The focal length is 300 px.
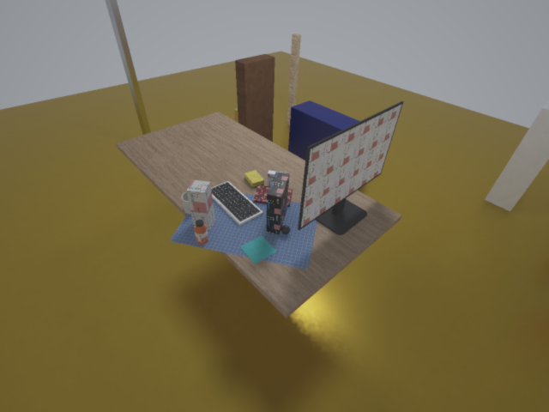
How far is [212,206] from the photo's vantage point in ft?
4.196

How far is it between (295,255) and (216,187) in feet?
1.823

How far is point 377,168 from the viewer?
1.402 m

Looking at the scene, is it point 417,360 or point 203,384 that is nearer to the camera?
point 203,384

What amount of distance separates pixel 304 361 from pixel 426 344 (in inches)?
28.86

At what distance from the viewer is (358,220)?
135.2 centimetres

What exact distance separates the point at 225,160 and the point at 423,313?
5.103 feet

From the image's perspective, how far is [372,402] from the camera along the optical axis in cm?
151.8

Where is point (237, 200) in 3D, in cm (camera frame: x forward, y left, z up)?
(142.2, 17.7, 2.6)

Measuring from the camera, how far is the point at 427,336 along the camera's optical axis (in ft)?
5.872

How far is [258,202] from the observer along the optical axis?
143.3 cm

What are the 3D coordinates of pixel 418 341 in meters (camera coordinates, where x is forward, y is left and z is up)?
(1.764, -0.846, -0.795)

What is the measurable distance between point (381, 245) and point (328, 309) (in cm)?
74.0

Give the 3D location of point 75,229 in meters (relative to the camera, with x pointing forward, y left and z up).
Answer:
(2.366, 1.568, -0.186)

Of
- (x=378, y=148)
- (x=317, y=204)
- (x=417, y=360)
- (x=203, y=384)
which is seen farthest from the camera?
(x=417, y=360)

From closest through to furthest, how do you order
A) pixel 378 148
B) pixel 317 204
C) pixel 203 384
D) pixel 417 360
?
pixel 317 204, pixel 378 148, pixel 203 384, pixel 417 360

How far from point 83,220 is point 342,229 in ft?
7.155

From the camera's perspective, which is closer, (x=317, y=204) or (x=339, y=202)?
(x=317, y=204)

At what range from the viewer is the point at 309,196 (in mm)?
1083

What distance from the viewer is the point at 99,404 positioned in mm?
1476

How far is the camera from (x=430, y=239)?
2400 mm

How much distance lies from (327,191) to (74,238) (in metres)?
2.099
